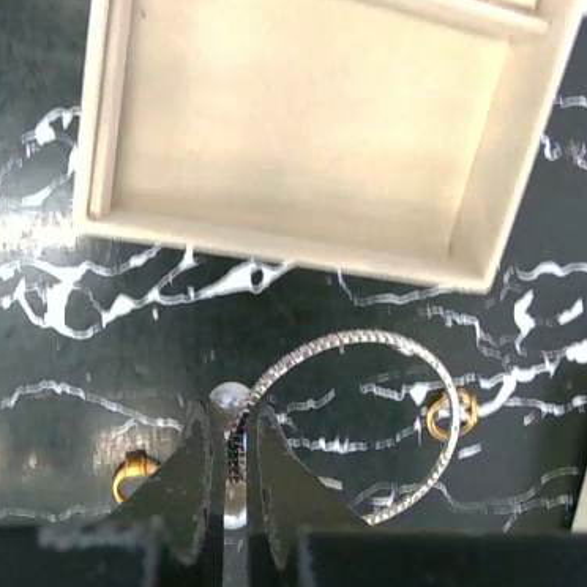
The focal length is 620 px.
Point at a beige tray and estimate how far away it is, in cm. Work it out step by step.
Position in the image: (322, 108)
Edges: (86, 75), (545, 119)
Span in the image = √((545 - 86)² + (119 - 75)²) = 461 px
Real span ≈ 13.2 cm
Depth = focal length × real span / span in the image = 620 × 13.2 / 461 = 17.8 cm
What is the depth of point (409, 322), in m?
0.23
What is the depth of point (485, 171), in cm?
20.2
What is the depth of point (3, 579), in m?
0.03
